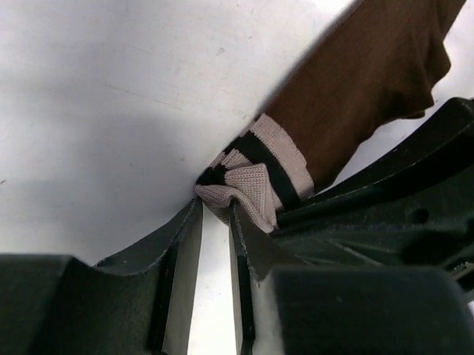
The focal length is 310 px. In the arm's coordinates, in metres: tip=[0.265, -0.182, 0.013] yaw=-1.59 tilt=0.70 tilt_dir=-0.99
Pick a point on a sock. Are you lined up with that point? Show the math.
Sock: pixel (370, 74)
Where the gripper would land if it went straight down: (213, 205)
Offset right in the picture ≈ 0.102 m
Offset up in the picture ≈ 0.051 m
Picture right, in the arm's axes = (cos(yaw), sin(yaw)) = (cos(-1.59), sin(-1.59)) = (-0.019, -1.000)
Picture up, in the arm's axes = (-sin(yaw), cos(yaw)) = (1.000, -0.019)
Move = offset right · picture right + offset up · picture up = 0.102 · (-0.019, -1.000) + 0.051 · (1.000, -0.019) = (0.049, -0.103) m
Target = tip + move = (0.265, -0.182) + (0.049, -0.103) = (0.314, -0.285) m
Length of the move = √(0.049² + (-0.103)²) = 0.114 m
Lined up (within 0.02 m)? 0.114 ≥ 0.02, so no
